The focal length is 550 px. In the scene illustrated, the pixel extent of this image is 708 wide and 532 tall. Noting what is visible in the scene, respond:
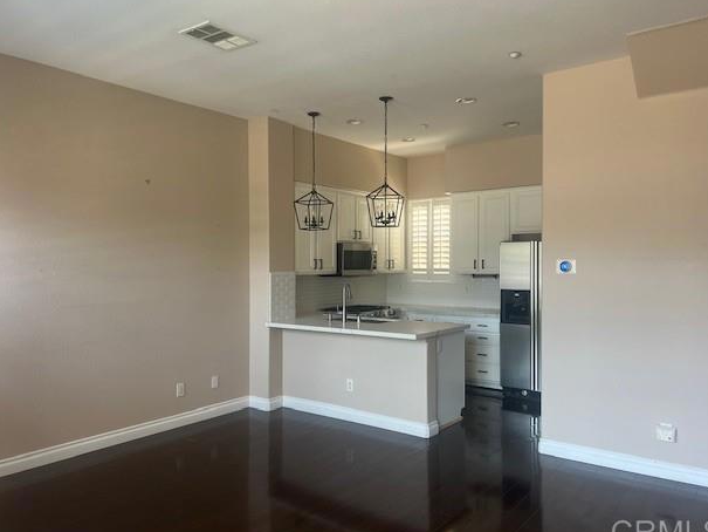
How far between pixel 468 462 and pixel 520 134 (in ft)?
12.5

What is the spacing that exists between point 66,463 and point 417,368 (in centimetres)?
286

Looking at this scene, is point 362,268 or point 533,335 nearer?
point 533,335

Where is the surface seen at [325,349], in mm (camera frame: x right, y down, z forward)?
(-277, 825, 5413)

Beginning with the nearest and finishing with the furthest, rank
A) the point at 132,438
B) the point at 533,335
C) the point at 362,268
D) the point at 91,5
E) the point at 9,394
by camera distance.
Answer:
the point at 91,5 < the point at 9,394 < the point at 132,438 < the point at 533,335 < the point at 362,268

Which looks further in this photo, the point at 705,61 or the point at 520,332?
the point at 520,332

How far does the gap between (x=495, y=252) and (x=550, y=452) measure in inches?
112

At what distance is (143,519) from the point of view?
127 inches

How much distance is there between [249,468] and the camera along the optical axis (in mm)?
4004

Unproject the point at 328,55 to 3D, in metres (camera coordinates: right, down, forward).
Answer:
(-0.18, -1.49, 3.89)

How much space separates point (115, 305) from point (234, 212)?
152 cm

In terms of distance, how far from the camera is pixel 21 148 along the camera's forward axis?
3.94 m

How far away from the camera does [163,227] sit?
192 inches

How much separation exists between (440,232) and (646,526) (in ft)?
15.1

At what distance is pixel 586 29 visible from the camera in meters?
3.44

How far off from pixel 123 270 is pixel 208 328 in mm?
1047

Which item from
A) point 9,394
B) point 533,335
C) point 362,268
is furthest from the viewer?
point 362,268

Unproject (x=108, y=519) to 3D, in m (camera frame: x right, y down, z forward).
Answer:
(-1.44, 1.49, 3.21)

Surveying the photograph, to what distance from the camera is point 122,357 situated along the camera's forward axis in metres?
4.58

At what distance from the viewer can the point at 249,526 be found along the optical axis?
311 centimetres

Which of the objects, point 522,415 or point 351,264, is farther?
point 351,264

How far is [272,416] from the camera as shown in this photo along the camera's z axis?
5.33 metres

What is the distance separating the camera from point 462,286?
23.5ft
